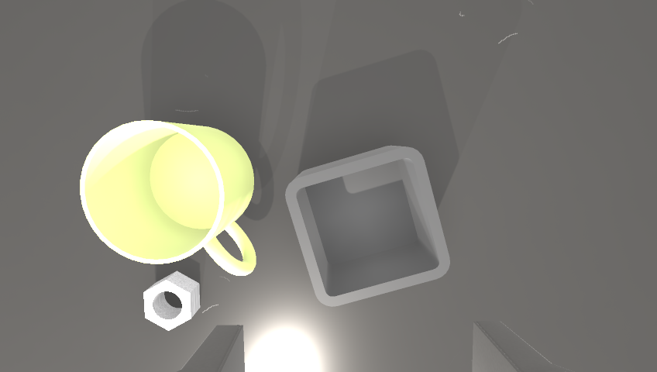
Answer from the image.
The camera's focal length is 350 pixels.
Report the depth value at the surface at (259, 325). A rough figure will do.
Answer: approximately 0.31 metres
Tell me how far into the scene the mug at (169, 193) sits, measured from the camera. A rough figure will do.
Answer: approximately 0.30 metres
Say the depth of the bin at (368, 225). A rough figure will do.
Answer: approximately 0.30 metres
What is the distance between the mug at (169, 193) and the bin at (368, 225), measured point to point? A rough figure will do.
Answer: approximately 0.17 metres
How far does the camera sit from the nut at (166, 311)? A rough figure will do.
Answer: approximately 0.30 metres
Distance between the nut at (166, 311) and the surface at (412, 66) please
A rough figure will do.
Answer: approximately 0.29 metres
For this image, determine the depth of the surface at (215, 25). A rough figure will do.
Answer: approximately 0.28 metres
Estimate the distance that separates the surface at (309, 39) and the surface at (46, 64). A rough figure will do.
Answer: approximately 0.22 metres
